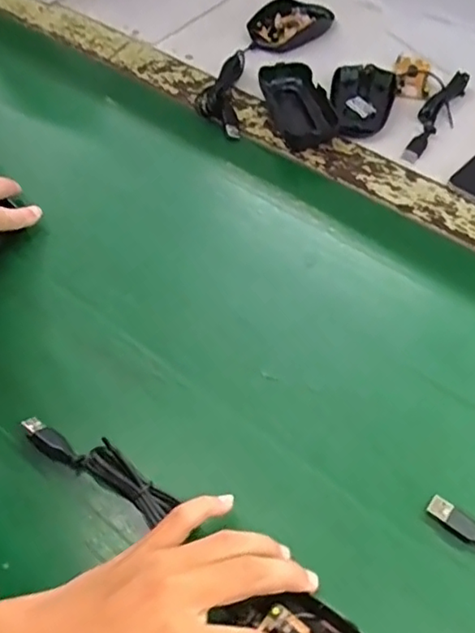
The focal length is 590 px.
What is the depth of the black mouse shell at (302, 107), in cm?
56.3
